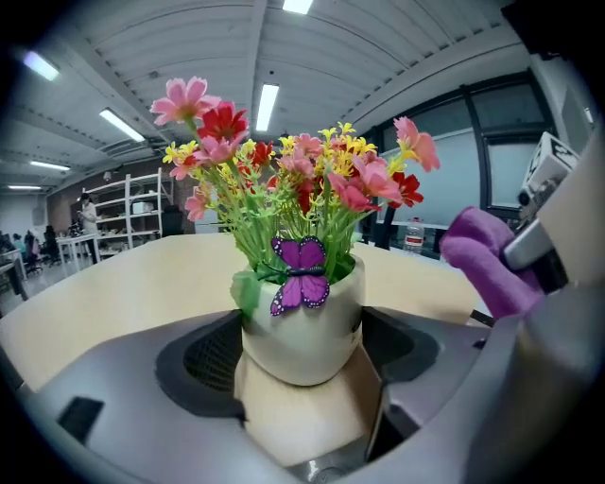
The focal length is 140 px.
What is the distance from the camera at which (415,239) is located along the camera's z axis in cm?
170.1

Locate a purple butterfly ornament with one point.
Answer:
[301,275]

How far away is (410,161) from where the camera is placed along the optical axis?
69.59 inches

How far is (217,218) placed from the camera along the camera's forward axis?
2959 mm

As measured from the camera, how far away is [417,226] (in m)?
1.691

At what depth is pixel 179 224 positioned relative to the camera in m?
2.648
